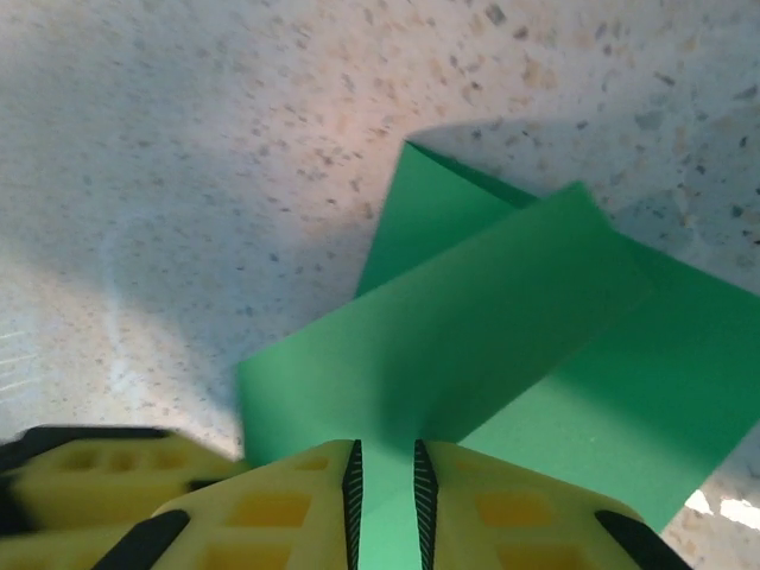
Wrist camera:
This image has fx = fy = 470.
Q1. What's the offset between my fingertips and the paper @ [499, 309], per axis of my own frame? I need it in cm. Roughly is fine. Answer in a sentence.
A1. The hand-frame displacement from the fingertips to the paper @ [499, 309] is 2 centimeters right, 3 centimeters up and 1 centimeter forward.

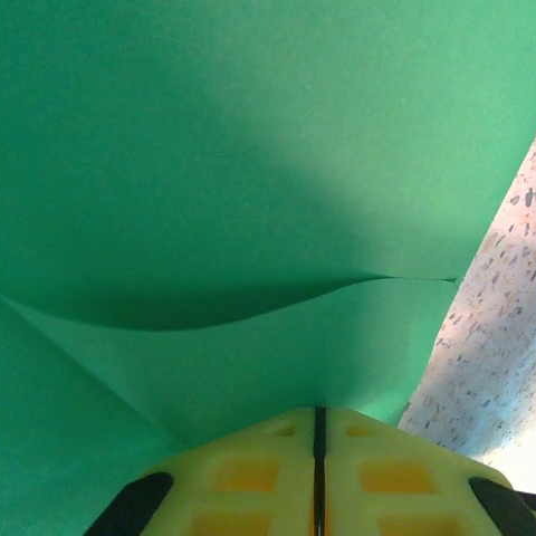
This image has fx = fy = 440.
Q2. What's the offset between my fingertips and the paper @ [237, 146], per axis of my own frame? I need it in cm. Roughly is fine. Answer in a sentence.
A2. The hand-frame displacement from the fingertips to the paper @ [237, 146] is 1 centimeter left, 6 centimeters up and 1 centimeter back.

